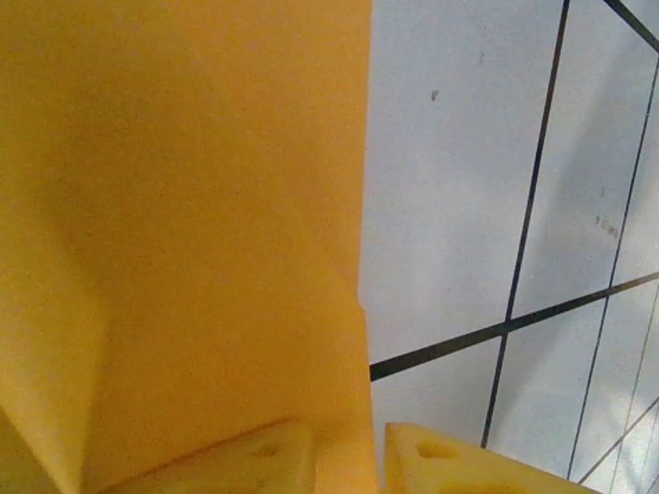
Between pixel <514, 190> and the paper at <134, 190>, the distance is 0.107 m.
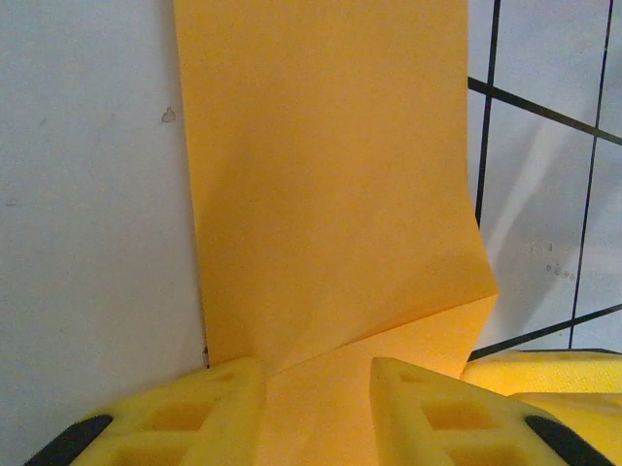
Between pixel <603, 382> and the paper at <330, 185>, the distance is 0.114 m.
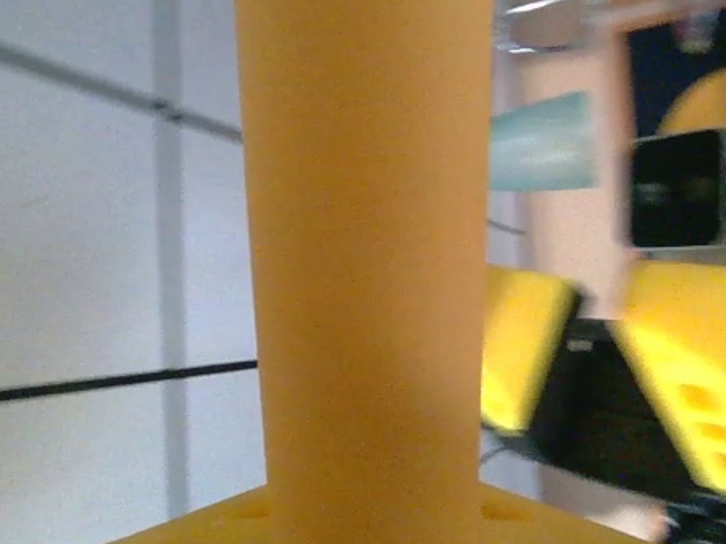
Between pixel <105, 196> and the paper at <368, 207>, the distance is 0.192 m.
